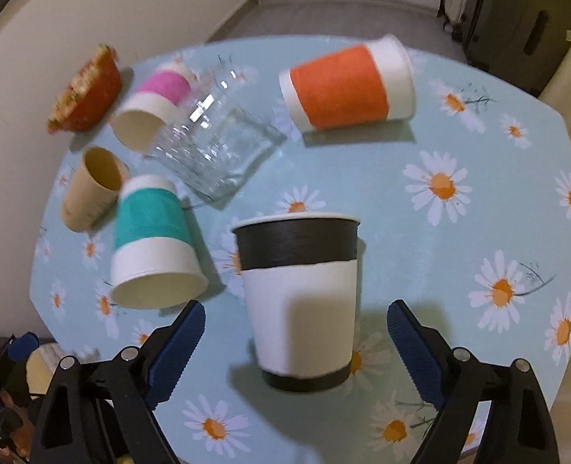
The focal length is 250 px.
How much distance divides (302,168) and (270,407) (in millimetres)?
188

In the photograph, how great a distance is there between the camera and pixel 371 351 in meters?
0.147

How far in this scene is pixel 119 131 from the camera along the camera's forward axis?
0.195 meters

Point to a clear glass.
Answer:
[216, 144]

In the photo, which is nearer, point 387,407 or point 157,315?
point 387,407

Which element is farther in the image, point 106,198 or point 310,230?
point 106,198

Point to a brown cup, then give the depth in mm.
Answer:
[92, 188], 192 mm

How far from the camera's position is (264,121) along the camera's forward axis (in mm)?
210

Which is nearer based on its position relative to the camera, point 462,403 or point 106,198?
point 462,403

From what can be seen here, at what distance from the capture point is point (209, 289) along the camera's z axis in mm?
186

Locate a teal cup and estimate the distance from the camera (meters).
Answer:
(154,245), 0.141 meters

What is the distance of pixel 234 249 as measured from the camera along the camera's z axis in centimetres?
18.9

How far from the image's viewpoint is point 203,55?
0.271m

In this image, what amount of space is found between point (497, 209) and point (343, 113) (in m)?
0.145

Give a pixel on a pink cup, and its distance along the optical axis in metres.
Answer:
[152,104], 0.179 metres

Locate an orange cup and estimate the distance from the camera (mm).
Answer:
(345, 88), 142 mm

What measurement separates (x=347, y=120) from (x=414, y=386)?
0.203 meters

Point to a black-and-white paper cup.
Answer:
[301, 305]

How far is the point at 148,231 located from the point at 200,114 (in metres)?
0.090

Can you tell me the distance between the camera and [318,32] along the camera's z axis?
0.952 meters

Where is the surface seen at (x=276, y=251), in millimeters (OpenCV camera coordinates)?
(-4, 8, 109)

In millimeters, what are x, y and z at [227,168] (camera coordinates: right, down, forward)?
(-48, -53, 195)

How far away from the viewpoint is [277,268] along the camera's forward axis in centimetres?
10.9
